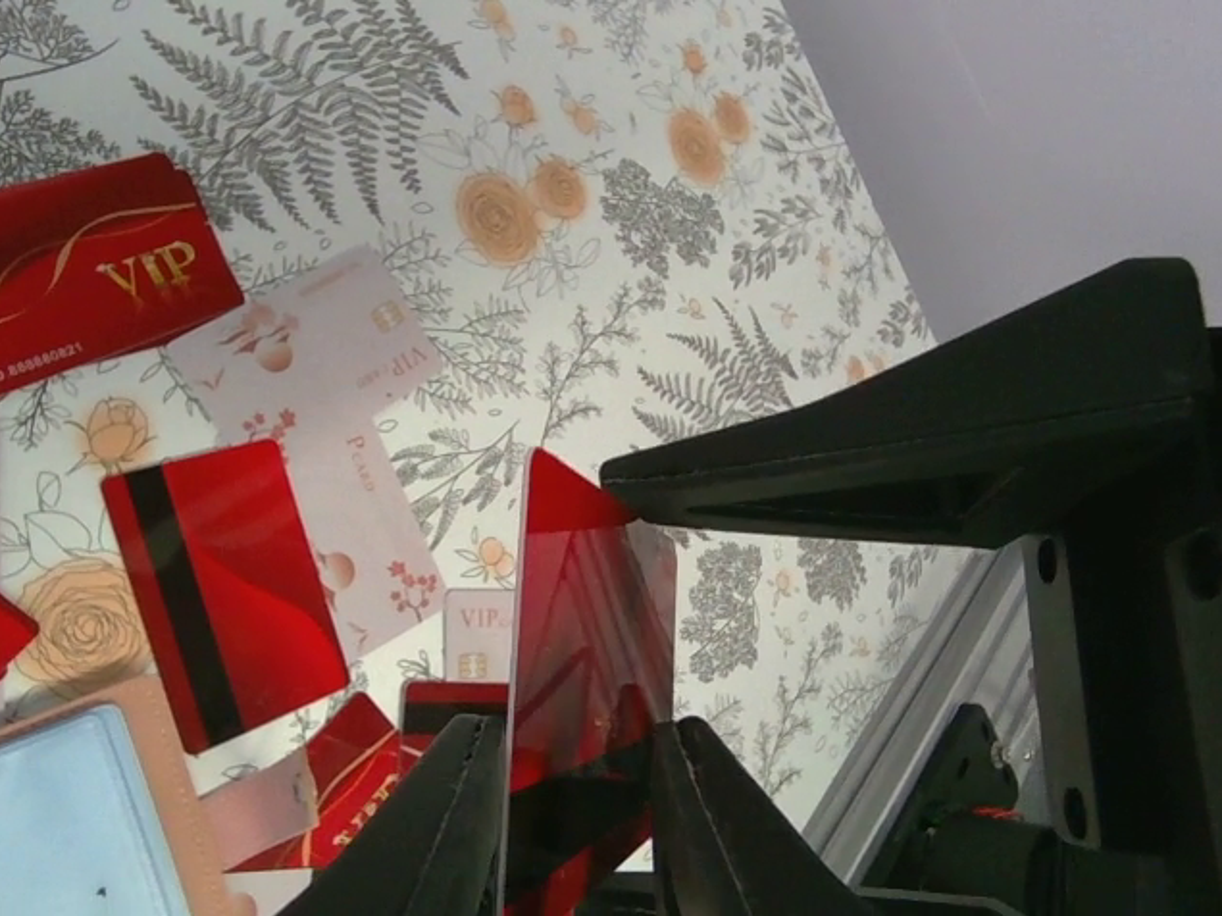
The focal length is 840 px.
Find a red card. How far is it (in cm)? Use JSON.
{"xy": [50, 274], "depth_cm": 23.9}
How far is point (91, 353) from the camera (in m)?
0.24
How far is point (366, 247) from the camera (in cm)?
30.5
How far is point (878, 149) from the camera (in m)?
0.55
